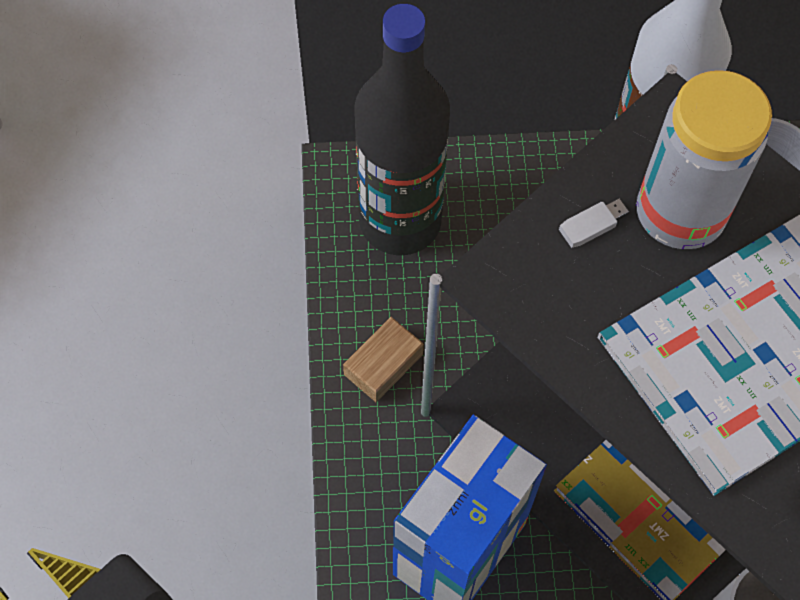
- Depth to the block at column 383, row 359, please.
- It's 1.135 metres away.
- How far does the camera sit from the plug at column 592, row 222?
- Around 0.910 metres.
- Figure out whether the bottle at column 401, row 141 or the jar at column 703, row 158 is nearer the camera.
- The jar is nearer.
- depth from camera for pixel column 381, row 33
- Estimated at 1.621 metres.
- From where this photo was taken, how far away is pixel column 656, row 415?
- 0.860 metres from the camera.
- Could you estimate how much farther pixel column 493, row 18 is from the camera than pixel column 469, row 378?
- It's 0.456 metres deeper.
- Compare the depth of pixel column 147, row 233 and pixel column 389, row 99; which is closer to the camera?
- Pixel column 389, row 99, it seems.
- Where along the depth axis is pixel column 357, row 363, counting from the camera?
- Estimated at 1.134 metres.
